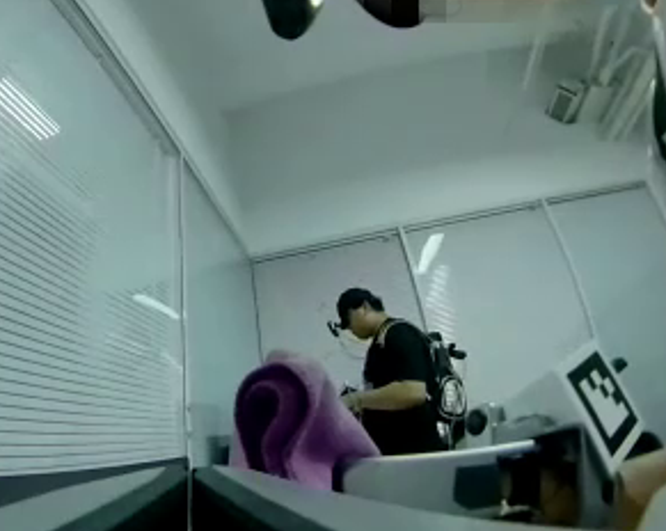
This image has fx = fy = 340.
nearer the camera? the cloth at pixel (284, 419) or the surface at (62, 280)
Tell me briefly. The cloth at pixel (284, 419), by the look of it.
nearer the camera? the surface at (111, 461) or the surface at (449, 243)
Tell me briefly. The surface at (111, 461), by the look of it.
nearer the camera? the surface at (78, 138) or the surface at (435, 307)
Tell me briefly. The surface at (78, 138), by the look of it.
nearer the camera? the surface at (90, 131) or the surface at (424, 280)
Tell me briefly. The surface at (90, 131), by the look of it.
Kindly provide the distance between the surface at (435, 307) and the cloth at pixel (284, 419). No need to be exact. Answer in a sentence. It's about 98 inches.
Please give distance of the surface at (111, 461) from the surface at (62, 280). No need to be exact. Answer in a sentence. My estimate is 18 inches.
